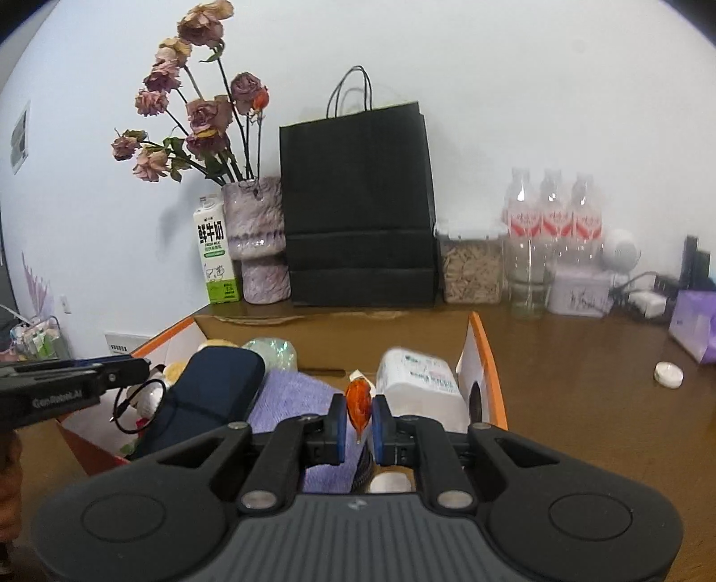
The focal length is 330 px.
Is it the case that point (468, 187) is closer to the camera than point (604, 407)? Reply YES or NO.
NO
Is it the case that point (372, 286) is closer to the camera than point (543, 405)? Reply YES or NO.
NO
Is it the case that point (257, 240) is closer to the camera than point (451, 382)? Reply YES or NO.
NO
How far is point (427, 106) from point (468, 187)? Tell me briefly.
~16.9 cm
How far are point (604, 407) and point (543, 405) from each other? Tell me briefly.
Roughly 6.6 cm.
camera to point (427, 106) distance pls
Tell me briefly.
About 50.1 cm from the camera.
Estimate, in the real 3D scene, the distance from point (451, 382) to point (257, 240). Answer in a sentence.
It comes to 45.4 cm.
